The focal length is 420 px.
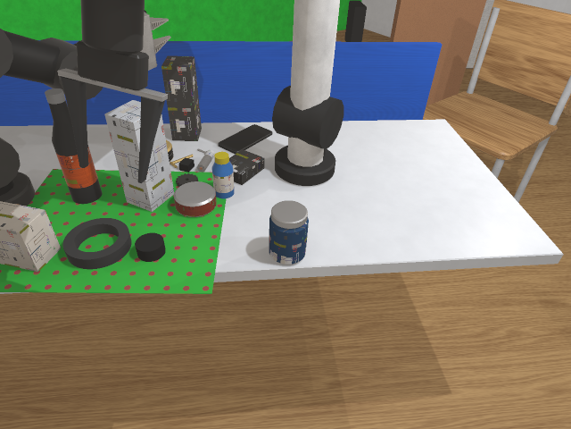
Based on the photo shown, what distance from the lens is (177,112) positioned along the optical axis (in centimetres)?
104.6

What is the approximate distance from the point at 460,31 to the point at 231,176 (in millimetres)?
1936

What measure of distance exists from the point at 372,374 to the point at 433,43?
1.038 metres

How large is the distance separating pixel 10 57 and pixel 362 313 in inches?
49.18

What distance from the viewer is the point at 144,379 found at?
1281 mm

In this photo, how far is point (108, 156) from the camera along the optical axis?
40.33 inches

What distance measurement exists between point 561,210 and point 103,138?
2.040m

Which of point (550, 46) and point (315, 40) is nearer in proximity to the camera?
point (315, 40)

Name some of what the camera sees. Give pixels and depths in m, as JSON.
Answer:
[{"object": "phone", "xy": [244, 138], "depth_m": 1.101}, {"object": "bottle", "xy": [67, 154], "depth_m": 0.802}, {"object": "box", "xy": [246, 165], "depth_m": 0.959}]

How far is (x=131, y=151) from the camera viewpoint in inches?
30.90

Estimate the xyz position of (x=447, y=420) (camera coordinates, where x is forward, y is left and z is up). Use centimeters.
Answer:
(121.6, -46.8, -59.5)

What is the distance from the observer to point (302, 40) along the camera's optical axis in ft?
2.596

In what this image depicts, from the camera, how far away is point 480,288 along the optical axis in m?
1.619

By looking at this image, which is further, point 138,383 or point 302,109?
point 138,383

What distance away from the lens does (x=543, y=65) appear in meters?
1.659

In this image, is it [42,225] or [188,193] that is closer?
[42,225]

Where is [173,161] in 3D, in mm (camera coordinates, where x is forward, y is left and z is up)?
(1008, 268, 127)

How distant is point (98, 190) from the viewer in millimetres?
887
